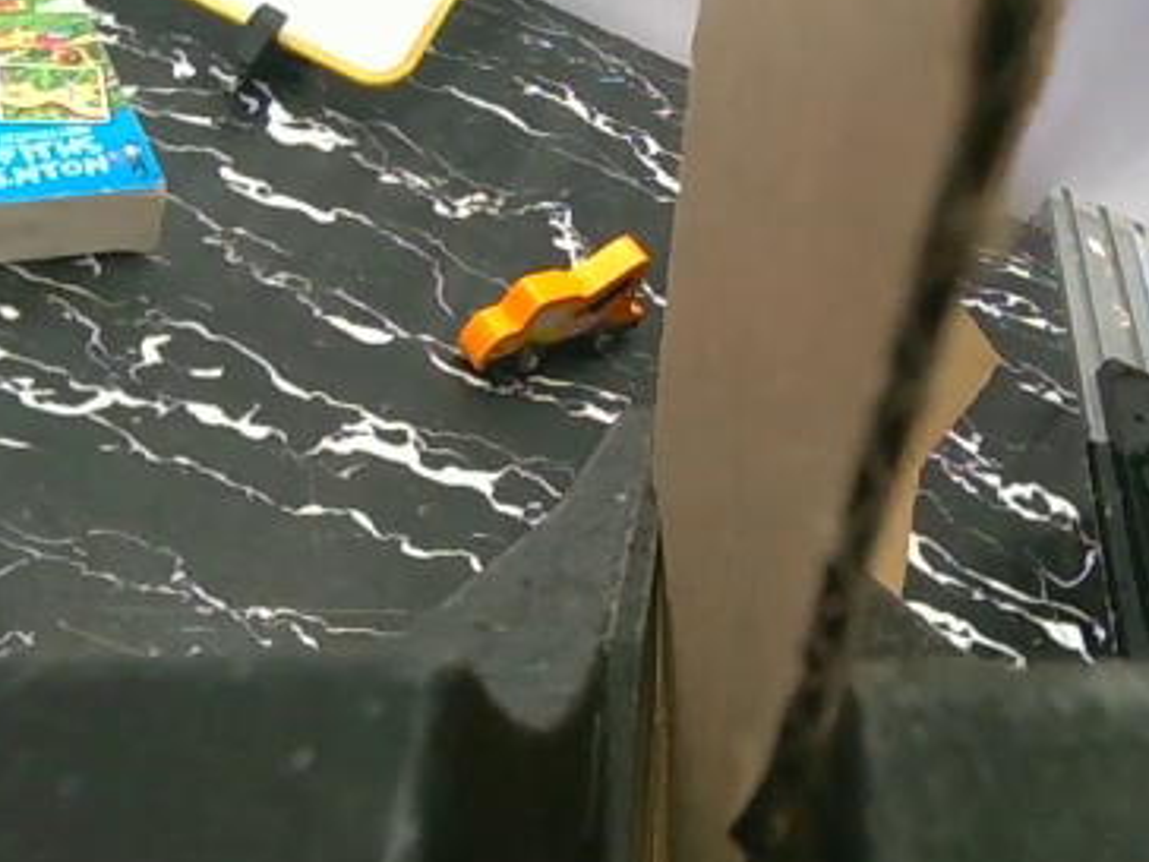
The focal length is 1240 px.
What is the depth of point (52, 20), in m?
0.506
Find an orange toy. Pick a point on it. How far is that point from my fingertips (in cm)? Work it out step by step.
Where the fingertips would meet: pixel (688, 443), depth ≈ 14.9 cm
Orange toy: pixel (553, 307), depth ≈ 49.1 cm
Ahead = object depth − fingertip depth = 49.1 − 14.9 = 34.2 cm
Right of the fingertips ≈ -5.7 cm
Down from the fingertips ≈ -1.0 cm
Straight-line distance = √(ahead² + right² + down²) = √(34.2² + (-5.7)² + (-1.0)²) = 34.7 cm
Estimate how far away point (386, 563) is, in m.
0.405
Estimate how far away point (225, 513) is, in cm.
39.4
